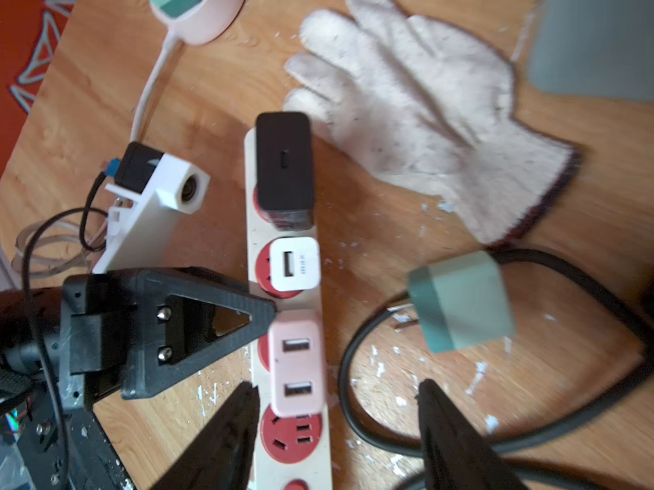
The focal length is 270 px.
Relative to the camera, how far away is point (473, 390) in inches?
6.39

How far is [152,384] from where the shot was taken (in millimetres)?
153

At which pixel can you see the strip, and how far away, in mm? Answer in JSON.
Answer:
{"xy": [288, 450], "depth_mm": 154}

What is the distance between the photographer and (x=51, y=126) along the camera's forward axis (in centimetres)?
38.7

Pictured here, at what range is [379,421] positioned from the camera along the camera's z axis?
0.598 feet

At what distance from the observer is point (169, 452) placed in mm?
253

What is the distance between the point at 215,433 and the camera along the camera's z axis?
0.072m

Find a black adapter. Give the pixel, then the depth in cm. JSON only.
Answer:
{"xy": [285, 165], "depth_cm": 13.2}

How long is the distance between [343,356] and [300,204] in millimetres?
113

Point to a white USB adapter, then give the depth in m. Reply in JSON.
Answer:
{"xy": [294, 262], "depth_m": 0.143}

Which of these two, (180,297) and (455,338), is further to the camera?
(180,297)

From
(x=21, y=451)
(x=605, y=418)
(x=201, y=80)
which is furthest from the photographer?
(x=21, y=451)

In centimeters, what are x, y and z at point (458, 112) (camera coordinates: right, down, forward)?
(8.2, -7.7, 16.7)

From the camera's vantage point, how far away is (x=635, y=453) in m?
0.133

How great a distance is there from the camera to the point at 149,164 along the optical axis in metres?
0.184

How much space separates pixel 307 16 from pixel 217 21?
3.94 inches

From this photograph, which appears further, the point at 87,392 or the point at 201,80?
the point at 201,80

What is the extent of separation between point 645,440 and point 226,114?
0.348 m

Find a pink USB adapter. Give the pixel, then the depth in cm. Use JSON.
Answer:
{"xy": [296, 361], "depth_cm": 12.9}

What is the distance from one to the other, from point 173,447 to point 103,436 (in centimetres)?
10.2

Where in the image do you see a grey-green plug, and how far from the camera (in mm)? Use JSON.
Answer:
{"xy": [461, 301], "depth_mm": 140}

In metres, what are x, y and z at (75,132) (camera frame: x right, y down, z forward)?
(-0.322, -0.135, 0.361)

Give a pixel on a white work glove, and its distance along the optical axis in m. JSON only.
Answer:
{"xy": [410, 106], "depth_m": 0.170}
